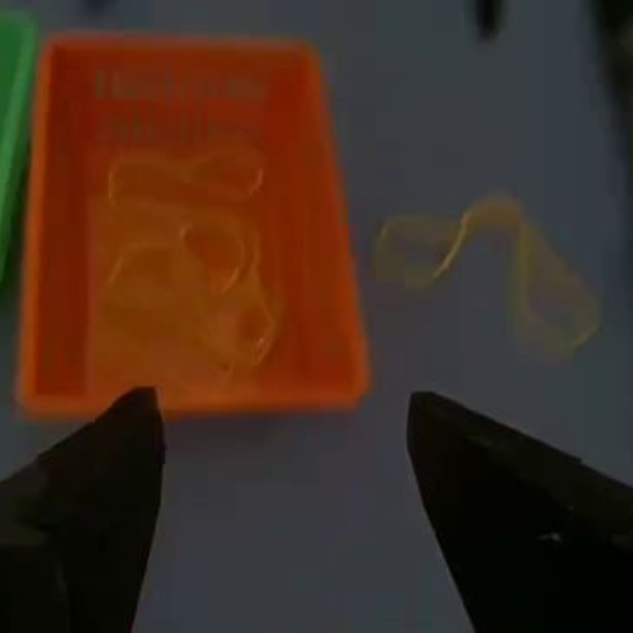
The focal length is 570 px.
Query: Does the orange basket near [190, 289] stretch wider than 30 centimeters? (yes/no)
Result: No
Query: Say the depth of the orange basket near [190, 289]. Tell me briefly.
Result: Estimated at 25.4 centimeters.
